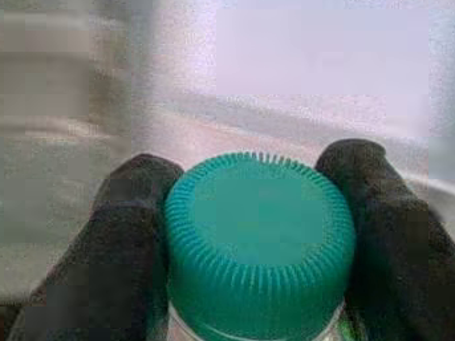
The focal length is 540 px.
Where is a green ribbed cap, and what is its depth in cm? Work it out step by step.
Location: (259, 224)
Edge pixels: (170, 255), (352, 255)
Apparent size = 352 - 170 = 182 px
Real size ≈ 2.6 cm
Distance from the camera = focal length × real size / apparent size = 540 × 2.6 / 182 = 7.7 cm
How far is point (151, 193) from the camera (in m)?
0.084
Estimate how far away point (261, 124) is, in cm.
59.3
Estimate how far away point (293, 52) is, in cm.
55.7
